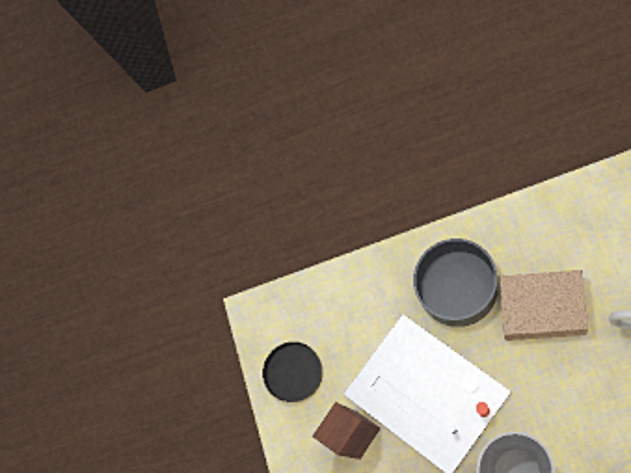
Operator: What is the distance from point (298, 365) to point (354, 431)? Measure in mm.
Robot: 173
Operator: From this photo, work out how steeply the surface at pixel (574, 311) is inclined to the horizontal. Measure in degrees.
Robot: 0
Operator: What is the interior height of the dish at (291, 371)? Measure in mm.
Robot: 12
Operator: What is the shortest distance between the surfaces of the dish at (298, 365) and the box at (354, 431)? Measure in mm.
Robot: 57
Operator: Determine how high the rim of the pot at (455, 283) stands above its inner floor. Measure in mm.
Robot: 43
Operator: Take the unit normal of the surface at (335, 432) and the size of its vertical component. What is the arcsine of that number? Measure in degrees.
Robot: 89
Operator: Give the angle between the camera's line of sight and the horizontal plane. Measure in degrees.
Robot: 67
